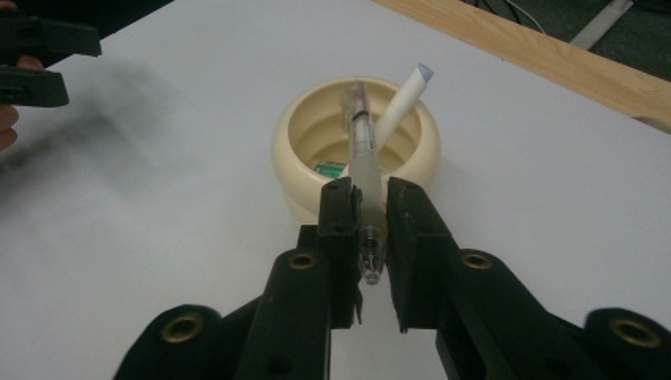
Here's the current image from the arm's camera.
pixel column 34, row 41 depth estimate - 10.9 in
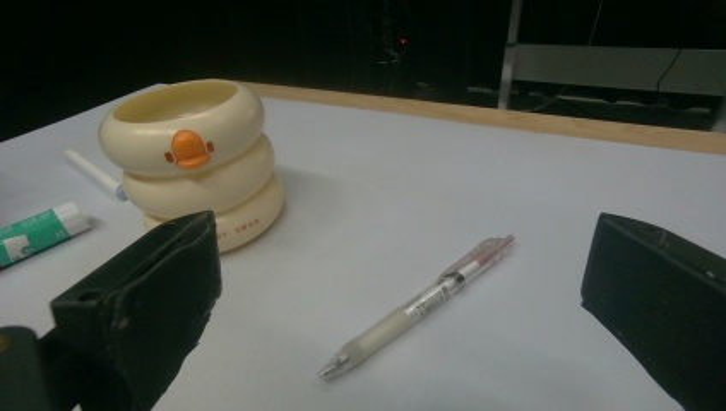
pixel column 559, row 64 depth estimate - 59.1 in
